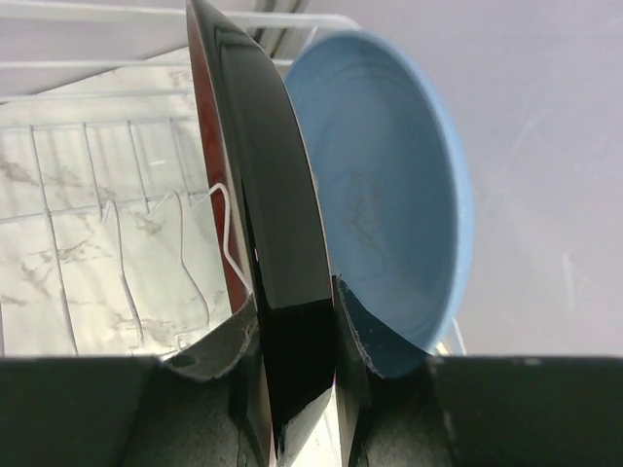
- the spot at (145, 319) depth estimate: 27.8 centimetres
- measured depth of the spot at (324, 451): 31.0 centimetres
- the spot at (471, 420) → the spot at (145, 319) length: 28.4 centimetres
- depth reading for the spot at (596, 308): 25.9 centimetres
